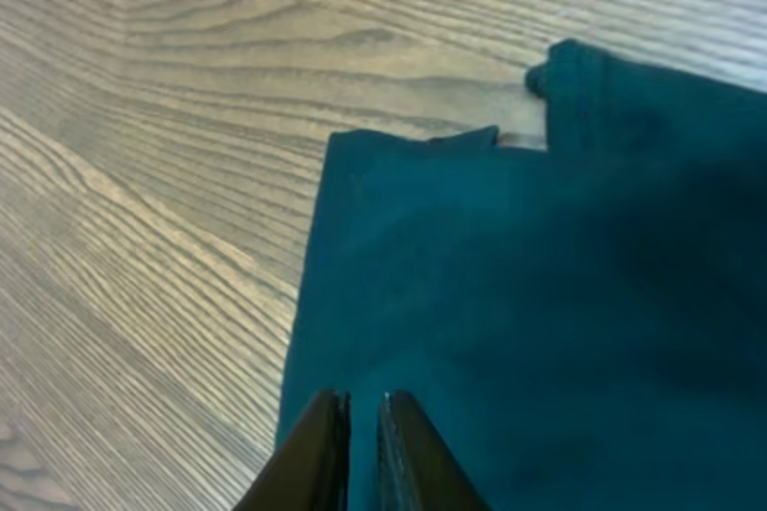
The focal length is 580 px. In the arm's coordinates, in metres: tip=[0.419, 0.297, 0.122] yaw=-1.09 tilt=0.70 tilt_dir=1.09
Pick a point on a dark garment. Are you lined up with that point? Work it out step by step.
Dark garment: pixel (642, 298)
Going straight down, the gripper lands at: (508, 352)
Gap right in the image: about 0.042 m
Gap up in the image: about 0.018 m
Image right, in the arm's axes = (cos(yaw), sin(yaw)) = (cos(-1.09), sin(-1.09)) = (0.462, -0.887)
Image up, in the arm's axes = (-sin(yaw), cos(yaw)) = (0.887, 0.462)
Move = gap right * image right + gap up * image up = 0.042 * (0.462, -0.887) + 0.018 * (0.887, 0.462) = (0.035, -0.029) m
New position = tip + move = (0.419, 0.297) + (0.035, -0.029) = (0.454, 0.268) m
Length of the move = sqrt(0.035^2 + (-0.029)^2) = 0.045 m
Lined up (within 0.02 m)? 0.045 >= 0.02, so no
